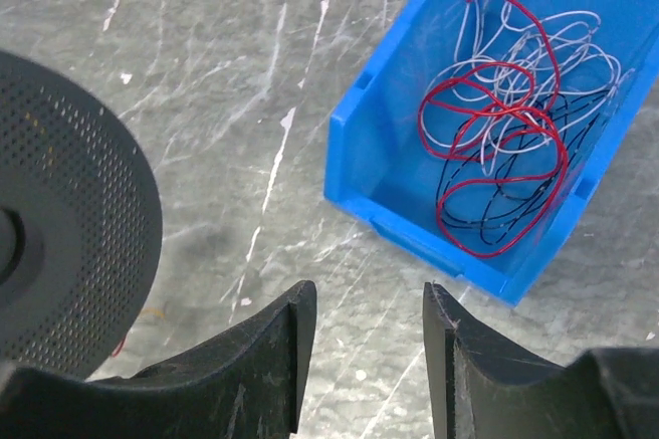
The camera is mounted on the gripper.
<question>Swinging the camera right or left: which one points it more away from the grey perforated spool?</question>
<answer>right</answer>
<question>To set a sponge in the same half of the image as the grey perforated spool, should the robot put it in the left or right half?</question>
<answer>left</answer>
